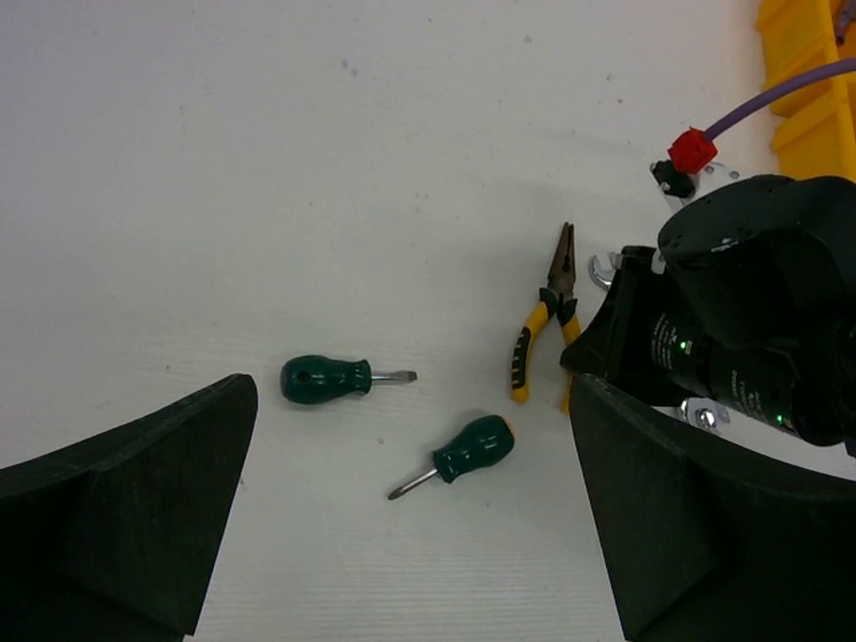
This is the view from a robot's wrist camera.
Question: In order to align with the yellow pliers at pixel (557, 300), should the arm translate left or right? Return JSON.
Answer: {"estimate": "right"}

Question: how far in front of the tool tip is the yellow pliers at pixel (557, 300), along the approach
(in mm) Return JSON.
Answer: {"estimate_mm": 205}

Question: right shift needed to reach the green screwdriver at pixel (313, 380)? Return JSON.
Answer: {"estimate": false}

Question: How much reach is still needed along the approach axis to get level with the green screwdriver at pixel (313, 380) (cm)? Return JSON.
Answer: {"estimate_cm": 10.7}

